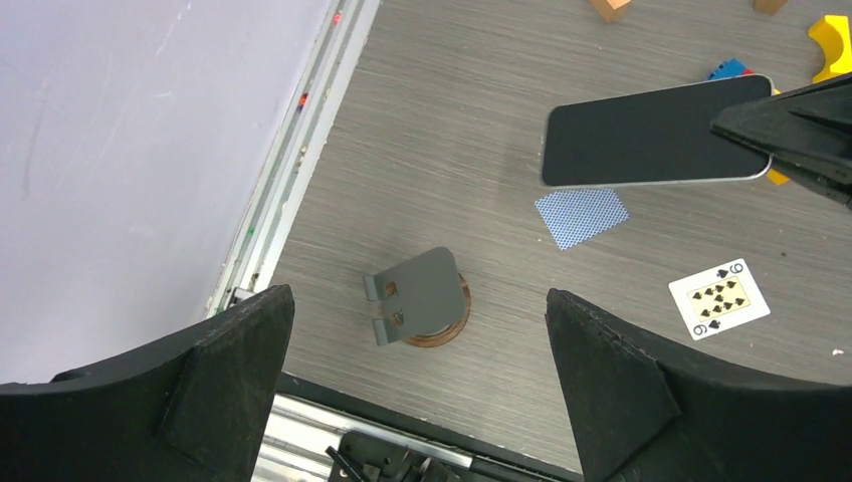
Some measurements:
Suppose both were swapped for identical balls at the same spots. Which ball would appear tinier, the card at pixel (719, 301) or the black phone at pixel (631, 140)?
the card
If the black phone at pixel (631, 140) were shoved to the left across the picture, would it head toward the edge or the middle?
the middle
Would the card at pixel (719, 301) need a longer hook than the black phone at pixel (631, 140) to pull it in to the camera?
yes
